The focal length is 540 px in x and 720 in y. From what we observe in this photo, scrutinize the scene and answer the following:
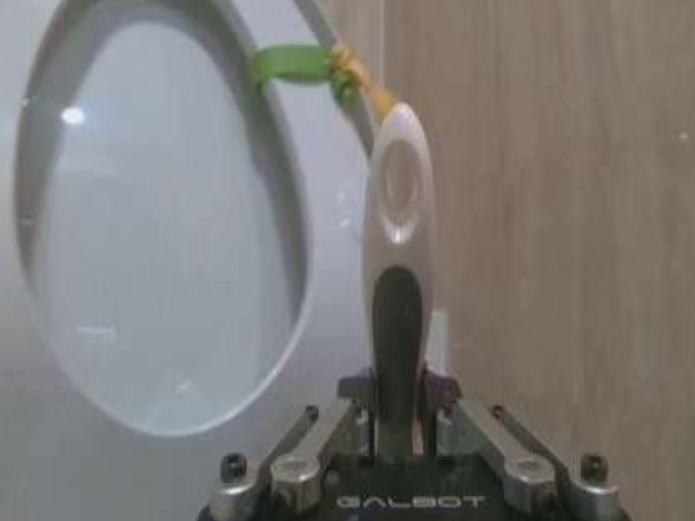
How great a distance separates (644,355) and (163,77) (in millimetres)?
555

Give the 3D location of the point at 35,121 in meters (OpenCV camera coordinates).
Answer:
(-0.231, -0.078, 0.406)

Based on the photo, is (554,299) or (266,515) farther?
(554,299)

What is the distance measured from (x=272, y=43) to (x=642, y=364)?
0.484m

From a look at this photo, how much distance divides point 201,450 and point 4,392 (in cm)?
11.7

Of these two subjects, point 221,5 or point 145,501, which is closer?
point 145,501

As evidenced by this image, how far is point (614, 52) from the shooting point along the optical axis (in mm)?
646

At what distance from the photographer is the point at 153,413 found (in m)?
0.402

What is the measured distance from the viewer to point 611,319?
632 mm

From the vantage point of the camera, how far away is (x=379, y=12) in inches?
40.83

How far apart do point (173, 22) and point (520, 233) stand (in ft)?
1.628

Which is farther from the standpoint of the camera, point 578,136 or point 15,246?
point 578,136

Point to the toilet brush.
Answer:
(393,236)

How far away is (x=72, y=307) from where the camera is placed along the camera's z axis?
1.295 feet

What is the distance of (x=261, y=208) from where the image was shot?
19.08 inches

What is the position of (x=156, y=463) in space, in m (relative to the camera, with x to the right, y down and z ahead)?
(-0.122, 0.097, 0.355)

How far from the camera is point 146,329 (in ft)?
1.381

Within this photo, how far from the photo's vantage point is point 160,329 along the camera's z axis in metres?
0.426
